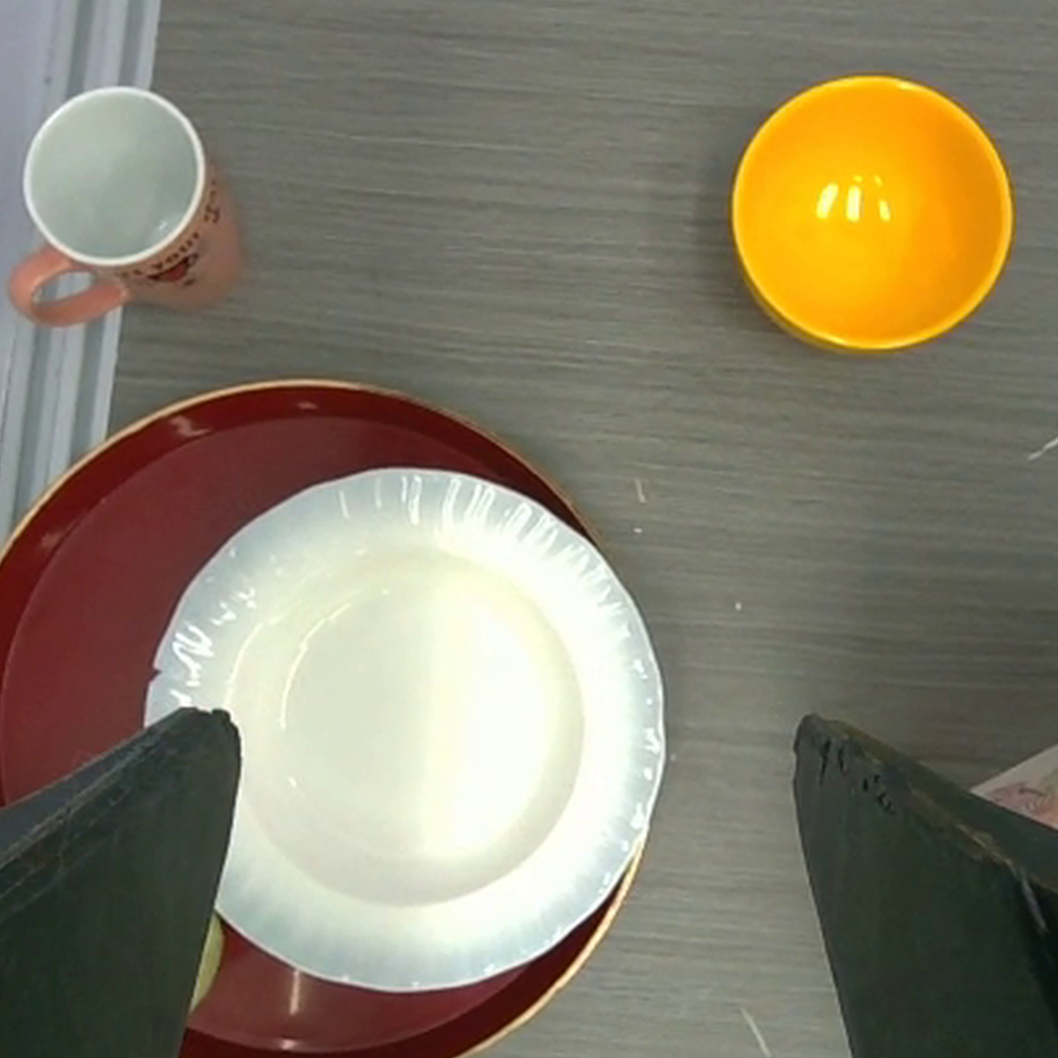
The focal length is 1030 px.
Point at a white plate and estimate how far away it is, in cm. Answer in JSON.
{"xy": [425, 658], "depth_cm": 44.2}
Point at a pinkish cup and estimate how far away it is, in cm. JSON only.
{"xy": [129, 205], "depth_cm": 40.8}
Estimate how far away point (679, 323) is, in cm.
46.6
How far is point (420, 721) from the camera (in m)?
0.439
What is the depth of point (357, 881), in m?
0.423
